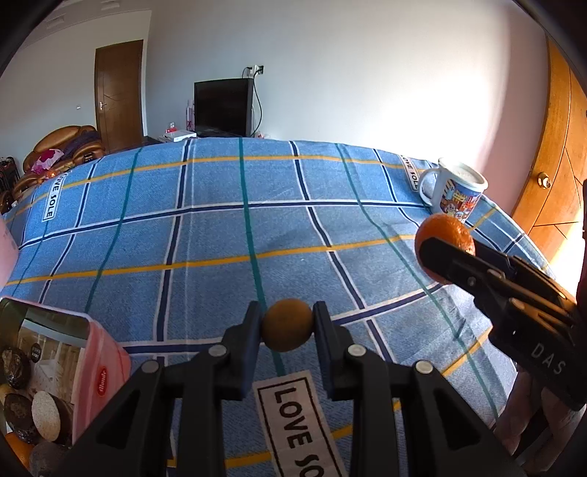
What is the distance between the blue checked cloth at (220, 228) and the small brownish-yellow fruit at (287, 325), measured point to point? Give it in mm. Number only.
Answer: 153
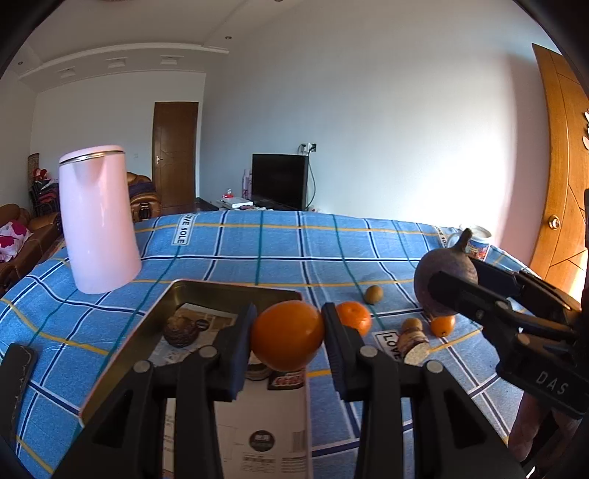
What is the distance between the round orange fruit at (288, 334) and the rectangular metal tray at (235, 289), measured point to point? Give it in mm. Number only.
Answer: 157
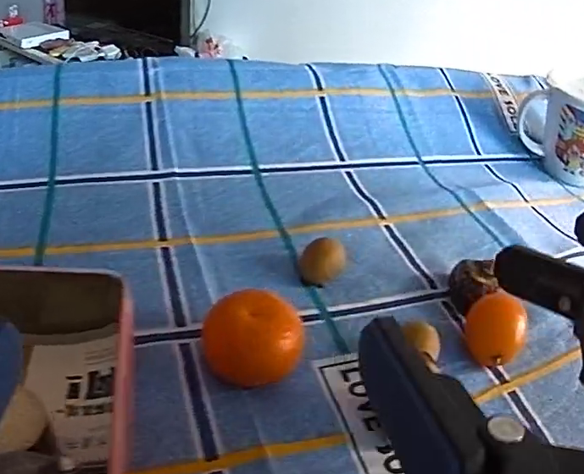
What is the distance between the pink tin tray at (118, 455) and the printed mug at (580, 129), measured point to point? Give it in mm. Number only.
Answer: 470
